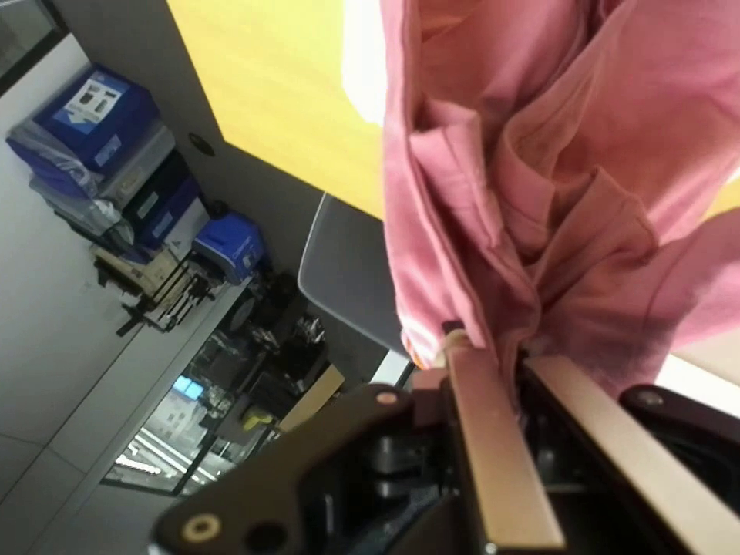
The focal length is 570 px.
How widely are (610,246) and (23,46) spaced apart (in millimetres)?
4324

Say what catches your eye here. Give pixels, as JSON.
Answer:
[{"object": "hanging shirt", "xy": [558, 193]}]

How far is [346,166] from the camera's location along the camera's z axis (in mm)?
914

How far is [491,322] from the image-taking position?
0.141 m

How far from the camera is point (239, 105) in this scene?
3.107 ft

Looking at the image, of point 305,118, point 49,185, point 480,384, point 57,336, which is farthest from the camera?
point 57,336

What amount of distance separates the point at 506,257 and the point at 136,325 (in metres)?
5.854

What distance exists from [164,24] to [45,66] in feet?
3.736

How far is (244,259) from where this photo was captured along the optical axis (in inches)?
189.16

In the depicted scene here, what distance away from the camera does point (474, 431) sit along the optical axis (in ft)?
0.323

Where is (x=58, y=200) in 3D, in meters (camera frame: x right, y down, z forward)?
(-2.179, -0.543, 3.997)

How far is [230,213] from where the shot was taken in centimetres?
488.6

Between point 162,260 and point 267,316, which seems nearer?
point 162,260

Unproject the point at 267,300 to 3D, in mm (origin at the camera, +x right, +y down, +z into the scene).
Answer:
(-1012, 226, 5618)

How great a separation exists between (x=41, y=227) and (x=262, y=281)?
203.1 centimetres

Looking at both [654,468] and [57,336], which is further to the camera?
[57,336]

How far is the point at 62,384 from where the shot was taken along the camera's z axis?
16.515 ft

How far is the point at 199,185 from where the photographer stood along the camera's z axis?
4.773 meters
